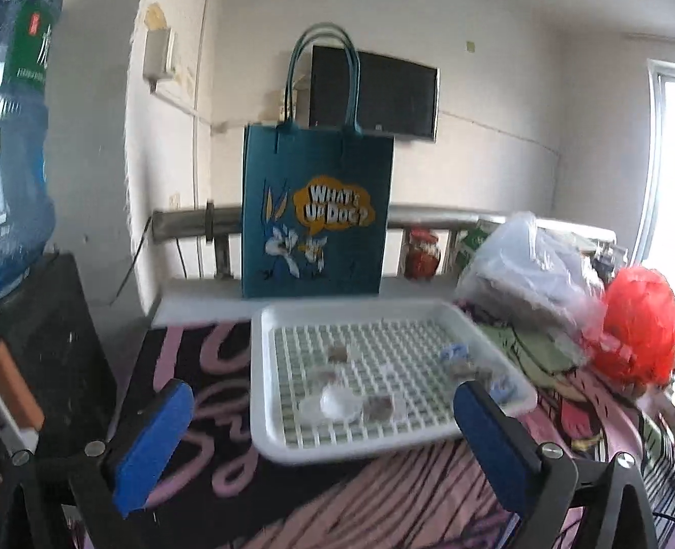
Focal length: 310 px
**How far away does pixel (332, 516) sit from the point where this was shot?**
19.7 centimeters.

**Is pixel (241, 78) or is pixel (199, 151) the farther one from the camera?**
Pixel (241, 78).

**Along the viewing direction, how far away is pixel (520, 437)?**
6.7 centimeters.

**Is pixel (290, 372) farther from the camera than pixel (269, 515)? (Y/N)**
Y.

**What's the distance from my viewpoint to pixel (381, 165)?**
50.9 centimeters.

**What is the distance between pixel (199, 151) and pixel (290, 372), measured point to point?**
101.7 centimeters.

